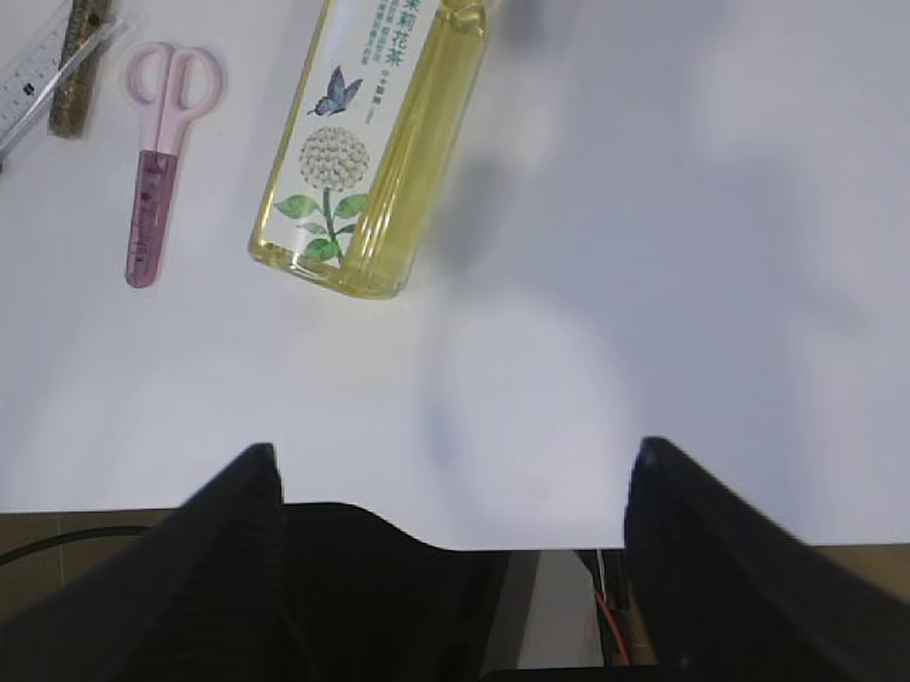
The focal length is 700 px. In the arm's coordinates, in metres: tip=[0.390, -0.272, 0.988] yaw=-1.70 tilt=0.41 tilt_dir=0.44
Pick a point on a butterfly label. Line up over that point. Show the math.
Butterfly label: pixel (371, 41)
Going straight down, the gripper lands at: (543, 335)
Error right in the picture ≈ -0.063 m
Error up in the picture ≈ 0.118 m
Picture right, in the arm's axes = (cos(yaw), sin(yaw)) = (cos(-1.70), sin(-1.70)) = (-0.129, -0.992)
Picture up, in the arm's axes = (-sin(yaw), cos(yaw)) = (0.992, -0.129)
Move = error right × picture right + error up × picture up = -0.063 × (-0.129, -0.992) + 0.118 × (0.992, -0.129) = (0.125, 0.047) m
New position = tip + move = (0.390, -0.272) + (0.125, 0.047) = (0.515, -0.225) m
Distance to move = √(0.125² + 0.047²) = 0.134 m
Lined up before moving (within 0.02 m)? 0.134 ≥ 0.02, so no
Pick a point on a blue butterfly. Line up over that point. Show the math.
Blue butterfly: pixel (339, 95)
Going straight down, the gripper lands at: (543, 335)
Error right in the picture ≈ -0.076 m
Error up in the picture ≈ 0.098 m
Picture right, in the arm's axes = (cos(yaw), sin(yaw)) = (cos(-1.70), sin(-1.70)) = (-0.129, -0.992)
Picture up, in the arm's axes = (-sin(yaw), cos(yaw)) = (0.992, -0.129)
Move = error right × picture right + error up × picture up = -0.076 × (-0.129, -0.992) + 0.098 × (0.992, -0.129) = (0.107, 0.063) m
New position = tip + move = (0.390, -0.272) + (0.107, 0.063) = (0.497, -0.209) m
Distance to move = √(0.107² + 0.063²) = 0.124 m
Lined up before moving (within 0.02 m)? 0.124 ≥ 0.02, so no
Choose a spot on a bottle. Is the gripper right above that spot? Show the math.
Bottle: pixel (390, 70)
Going straight down, the gripper lands at: (543, 335)
Error right in the picture ≈ -0.055 m
Error up in the picture ≈ 0.107 m
Picture right, in the arm's axes = (cos(yaw), sin(yaw)) = (cos(-1.70), sin(-1.70)) = (-0.129, -0.992)
Picture up, in the arm's axes = (-sin(yaw), cos(yaw)) = (0.992, -0.129)
Move = error right × picture right + error up × picture up = -0.055 × (-0.129, -0.992) + 0.107 × (0.992, -0.129) = (0.113, 0.041) m
New position = tip + move = (0.390, -0.272) + (0.113, 0.041) = (0.503, -0.231) m
Distance to move = √(0.113² + 0.041²) = 0.120 m
Lined up (within 0.02 m)? 0.120 ≥ 0.02, so no
